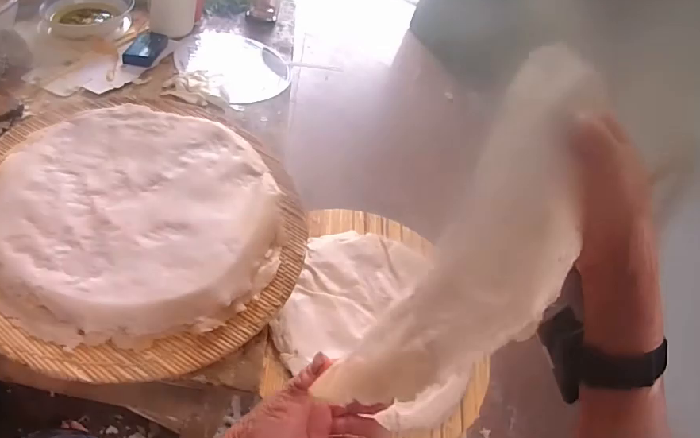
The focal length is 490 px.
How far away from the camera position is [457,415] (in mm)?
718

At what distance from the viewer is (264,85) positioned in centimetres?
76.4

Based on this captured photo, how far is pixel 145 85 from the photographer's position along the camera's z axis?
26.76 inches

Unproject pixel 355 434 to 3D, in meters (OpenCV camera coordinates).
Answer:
(0.011, 0.188, 0.401)

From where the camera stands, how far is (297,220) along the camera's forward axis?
0.58 meters

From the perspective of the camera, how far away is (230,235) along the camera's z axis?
505mm

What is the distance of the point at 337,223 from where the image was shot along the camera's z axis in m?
0.89

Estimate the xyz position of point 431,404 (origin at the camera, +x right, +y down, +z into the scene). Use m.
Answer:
(0.133, 0.271, 0.692)

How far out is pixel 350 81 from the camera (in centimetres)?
185.5

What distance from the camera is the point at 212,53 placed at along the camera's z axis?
0.80 metres

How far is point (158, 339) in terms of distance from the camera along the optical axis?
0.42 m
